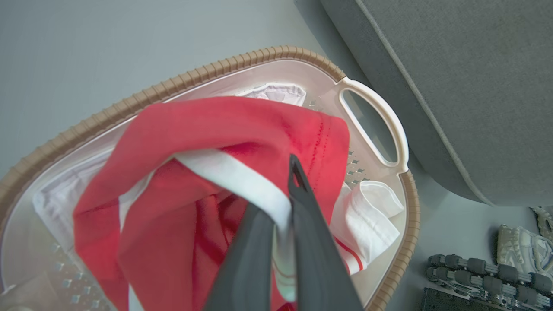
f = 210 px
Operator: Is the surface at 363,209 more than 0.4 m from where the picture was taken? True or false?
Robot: false
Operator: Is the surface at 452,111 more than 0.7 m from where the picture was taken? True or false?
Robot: false
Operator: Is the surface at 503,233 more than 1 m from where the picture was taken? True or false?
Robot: false
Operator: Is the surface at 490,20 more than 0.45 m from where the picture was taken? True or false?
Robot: false
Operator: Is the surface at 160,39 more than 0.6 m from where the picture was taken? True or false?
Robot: false
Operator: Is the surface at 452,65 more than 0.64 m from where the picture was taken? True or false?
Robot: false
